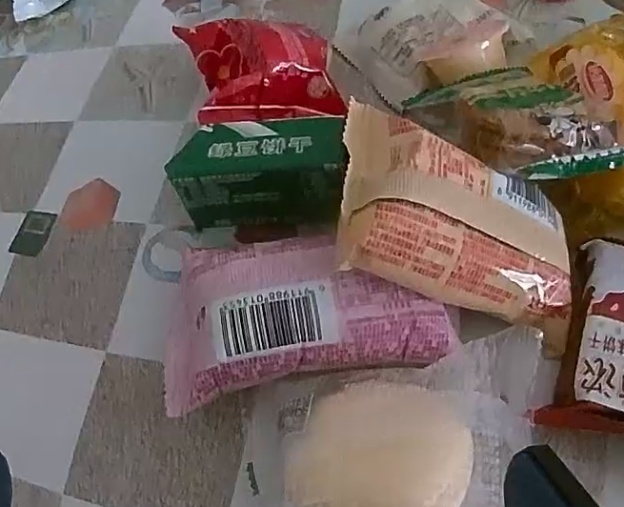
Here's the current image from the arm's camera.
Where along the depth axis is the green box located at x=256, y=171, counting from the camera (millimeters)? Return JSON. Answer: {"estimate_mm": 215}
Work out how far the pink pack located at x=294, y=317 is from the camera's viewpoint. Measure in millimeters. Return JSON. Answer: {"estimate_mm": 185}
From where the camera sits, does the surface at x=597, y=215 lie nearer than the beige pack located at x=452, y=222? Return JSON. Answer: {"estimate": false}
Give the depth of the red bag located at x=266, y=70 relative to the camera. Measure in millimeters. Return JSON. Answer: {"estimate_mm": 238}
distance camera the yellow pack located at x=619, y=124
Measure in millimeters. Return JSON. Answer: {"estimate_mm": 193}
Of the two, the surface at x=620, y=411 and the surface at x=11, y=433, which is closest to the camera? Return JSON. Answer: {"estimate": "surface at x=620, y=411"}
